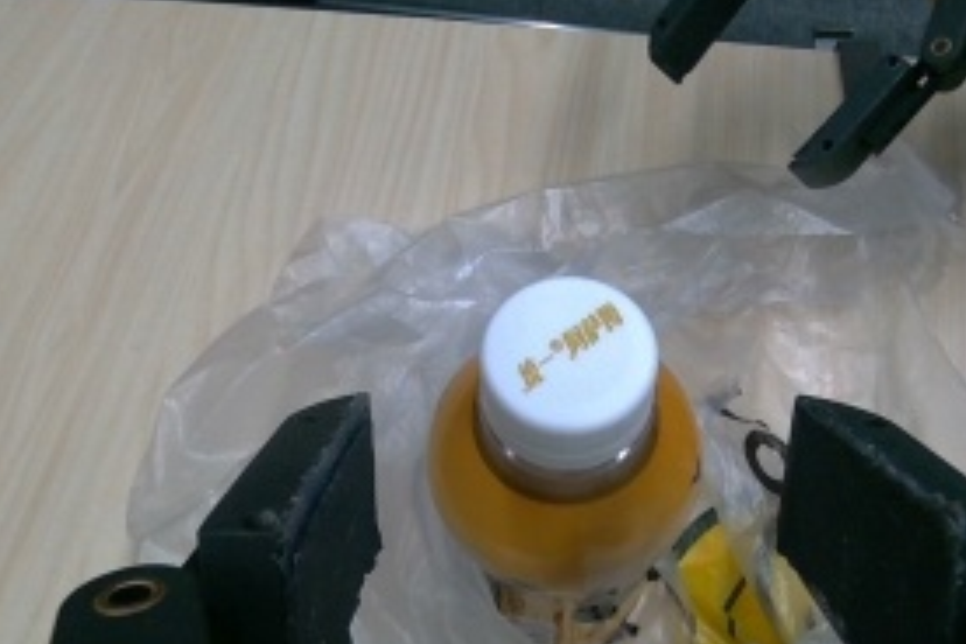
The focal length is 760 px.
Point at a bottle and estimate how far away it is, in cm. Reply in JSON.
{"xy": [561, 446], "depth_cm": 12.6}
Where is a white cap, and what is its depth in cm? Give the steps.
Position in the image: (568, 358)
Edges: (568, 278), (568, 470)
Apparent span = 470 − 278 = 192 px
Actual span ≈ 3.3 cm
Depth = focal length × actual span ÷ apparent span = 760 × 3.3 ÷ 192 = 13.1 cm
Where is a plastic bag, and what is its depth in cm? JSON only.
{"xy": [775, 271], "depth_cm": 29.7}
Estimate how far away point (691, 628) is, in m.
0.247
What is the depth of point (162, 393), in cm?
31.0
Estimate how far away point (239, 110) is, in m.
0.374
